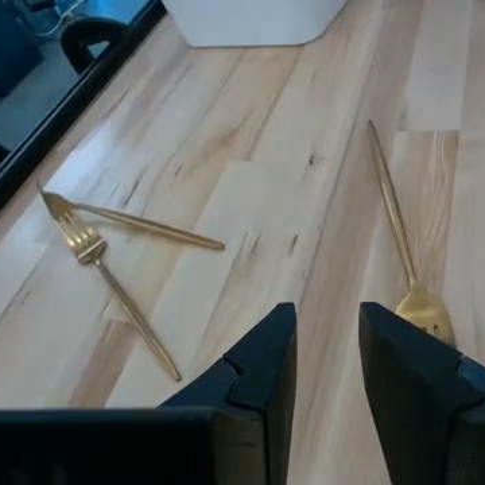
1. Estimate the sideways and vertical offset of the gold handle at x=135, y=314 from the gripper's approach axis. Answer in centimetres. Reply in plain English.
It's 11.0 cm left and 8.3 cm down in the gripper's frame.
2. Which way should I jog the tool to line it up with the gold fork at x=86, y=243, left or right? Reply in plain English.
From what I can see, left.
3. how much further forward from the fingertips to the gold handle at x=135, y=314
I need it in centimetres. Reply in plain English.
Looks like 15.6 cm.
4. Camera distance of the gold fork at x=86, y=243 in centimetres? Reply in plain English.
34.6 cm from the camera.
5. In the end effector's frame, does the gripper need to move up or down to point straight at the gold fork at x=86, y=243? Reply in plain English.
For pointing at the gold fork at x=86, y=243, the required vertical shift in the end effector's frame is down.
